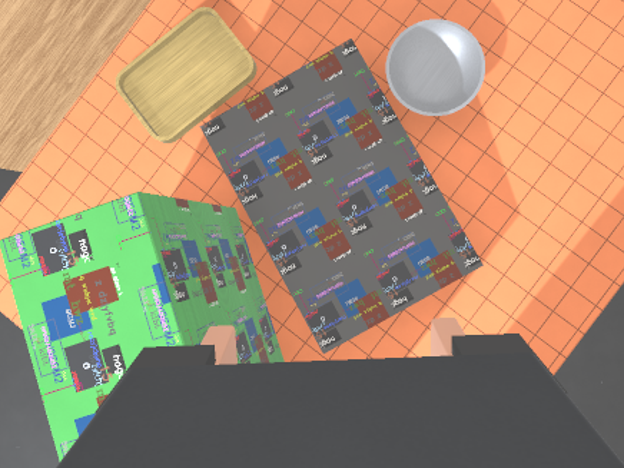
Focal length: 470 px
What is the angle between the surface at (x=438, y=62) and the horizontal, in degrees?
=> 1°
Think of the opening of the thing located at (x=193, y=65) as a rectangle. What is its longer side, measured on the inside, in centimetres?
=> 11 centimeters
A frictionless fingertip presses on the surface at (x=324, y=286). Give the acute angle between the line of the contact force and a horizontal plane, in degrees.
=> 90°
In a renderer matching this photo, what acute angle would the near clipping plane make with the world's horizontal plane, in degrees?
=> 9°
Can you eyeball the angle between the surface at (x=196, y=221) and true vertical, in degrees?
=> 0°
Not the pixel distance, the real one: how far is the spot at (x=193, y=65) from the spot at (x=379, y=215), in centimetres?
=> 23 centimeters
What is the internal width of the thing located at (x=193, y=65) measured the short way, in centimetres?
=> 7 centimeters
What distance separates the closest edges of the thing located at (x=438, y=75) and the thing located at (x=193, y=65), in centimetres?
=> 12 centimeters
